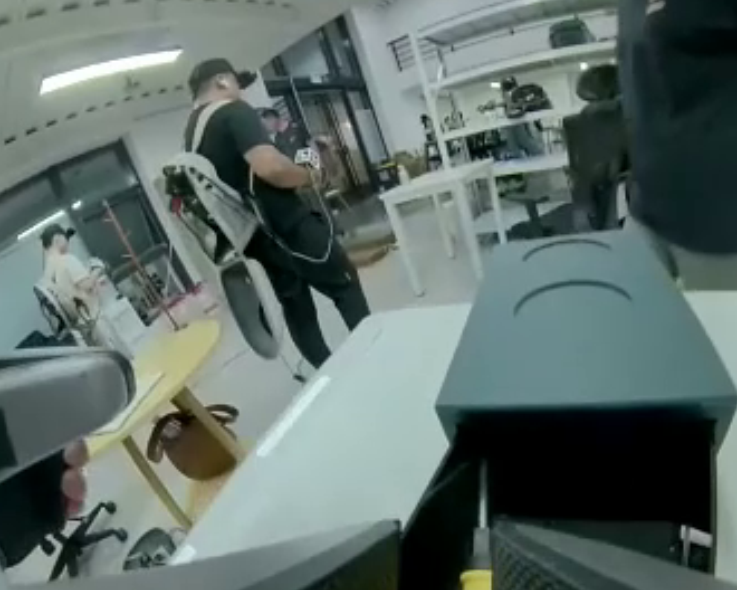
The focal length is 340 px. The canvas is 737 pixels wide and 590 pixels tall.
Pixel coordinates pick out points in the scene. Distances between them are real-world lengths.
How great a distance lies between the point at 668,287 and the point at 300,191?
57.15 inches

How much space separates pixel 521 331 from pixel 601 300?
0.202 ft

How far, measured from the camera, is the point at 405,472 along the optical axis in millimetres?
224

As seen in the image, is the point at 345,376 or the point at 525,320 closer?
the point at 525,320

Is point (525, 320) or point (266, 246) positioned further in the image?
point (266, 246)

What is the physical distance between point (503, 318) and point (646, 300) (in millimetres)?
96

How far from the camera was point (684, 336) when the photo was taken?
12.9 centimetres

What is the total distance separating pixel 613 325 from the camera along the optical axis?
0.16 meters

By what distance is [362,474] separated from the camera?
0.24m

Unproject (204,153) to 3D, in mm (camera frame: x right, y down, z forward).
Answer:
(-674, -583, 1362)

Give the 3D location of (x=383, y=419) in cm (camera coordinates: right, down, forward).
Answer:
(1.0, 10.8, 28.4)

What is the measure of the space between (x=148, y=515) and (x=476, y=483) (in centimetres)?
218.2

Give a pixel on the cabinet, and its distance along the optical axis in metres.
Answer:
(584,331), 0.170 metres

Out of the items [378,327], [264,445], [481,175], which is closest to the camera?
[264,445]

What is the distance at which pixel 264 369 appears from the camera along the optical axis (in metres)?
2.49

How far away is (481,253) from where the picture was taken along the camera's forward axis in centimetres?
283.2

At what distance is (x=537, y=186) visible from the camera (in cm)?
323.4

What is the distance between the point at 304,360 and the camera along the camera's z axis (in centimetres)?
233.9
